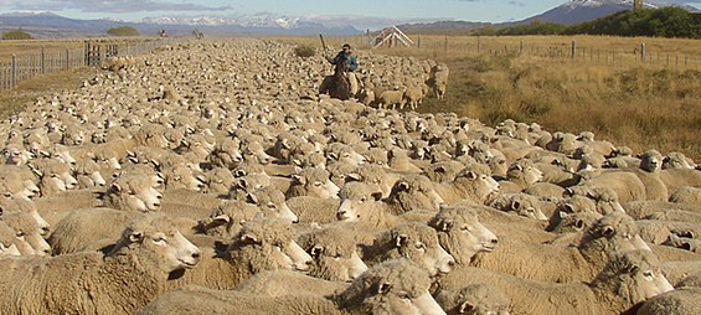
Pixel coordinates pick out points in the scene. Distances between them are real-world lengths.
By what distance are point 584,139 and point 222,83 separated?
54.1ft

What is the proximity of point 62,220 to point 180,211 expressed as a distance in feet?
4.31

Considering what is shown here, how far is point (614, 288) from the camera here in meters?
6.07

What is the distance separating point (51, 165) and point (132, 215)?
3.43m

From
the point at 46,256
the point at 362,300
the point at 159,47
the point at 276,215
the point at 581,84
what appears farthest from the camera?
the point at 159,47

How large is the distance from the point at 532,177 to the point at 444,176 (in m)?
1.31

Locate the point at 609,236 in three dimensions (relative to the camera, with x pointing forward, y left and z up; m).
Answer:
(7.09, -2.23, -0.68)

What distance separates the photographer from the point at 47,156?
12.0 m

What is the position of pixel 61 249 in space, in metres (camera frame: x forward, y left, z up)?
(7.18, 2.57, -0.82)

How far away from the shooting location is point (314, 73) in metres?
36.0

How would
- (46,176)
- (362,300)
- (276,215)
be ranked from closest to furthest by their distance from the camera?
(362,300), (276,215), (46,176)

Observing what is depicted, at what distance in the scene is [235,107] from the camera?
2110 centimetres

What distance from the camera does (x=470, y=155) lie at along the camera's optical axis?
44.8 ft

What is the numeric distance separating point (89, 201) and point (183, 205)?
3.57ft

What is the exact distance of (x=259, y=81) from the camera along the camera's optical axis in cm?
3164

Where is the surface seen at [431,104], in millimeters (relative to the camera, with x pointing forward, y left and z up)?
(28779, -2831, 1854)

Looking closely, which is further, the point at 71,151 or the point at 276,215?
the point at 71,151

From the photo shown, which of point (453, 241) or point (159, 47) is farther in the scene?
point (159, 47)

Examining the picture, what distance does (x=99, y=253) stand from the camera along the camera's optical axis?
5.91 meters

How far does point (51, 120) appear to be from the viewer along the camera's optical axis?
17.0 metres

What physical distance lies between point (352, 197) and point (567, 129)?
46.9 feet

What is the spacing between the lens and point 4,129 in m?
16.0

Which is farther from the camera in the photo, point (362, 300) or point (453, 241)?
point (453, 241)
